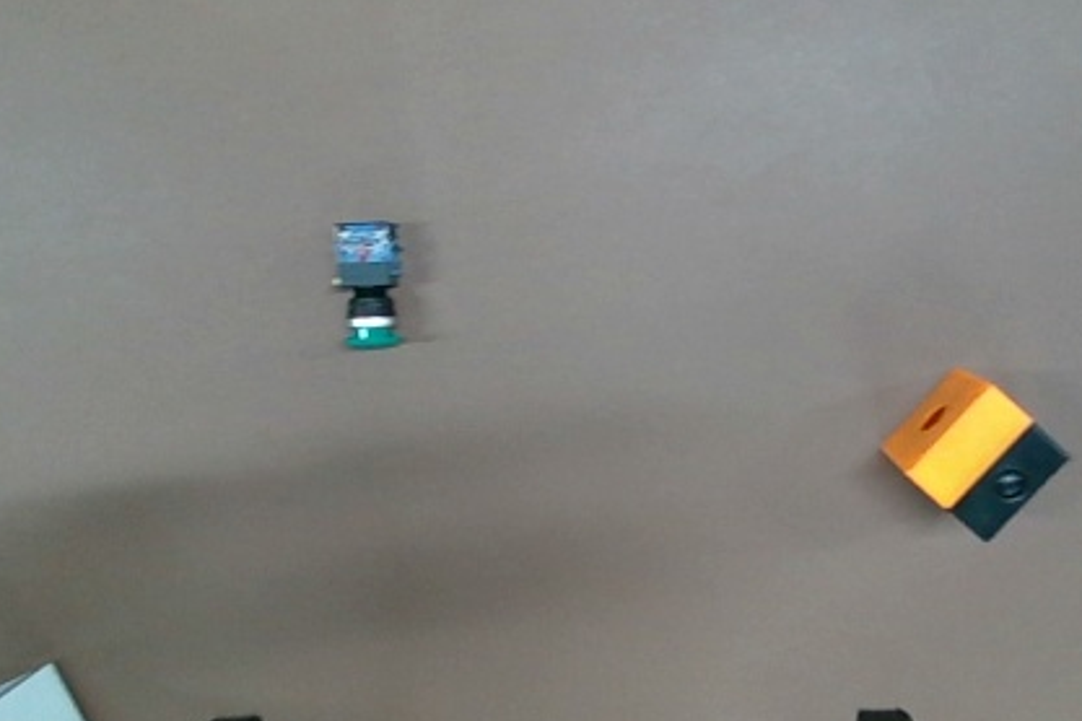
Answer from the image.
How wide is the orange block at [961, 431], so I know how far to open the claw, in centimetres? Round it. 7 centimetres.
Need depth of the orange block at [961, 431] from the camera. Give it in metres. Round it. 0.58 metres.
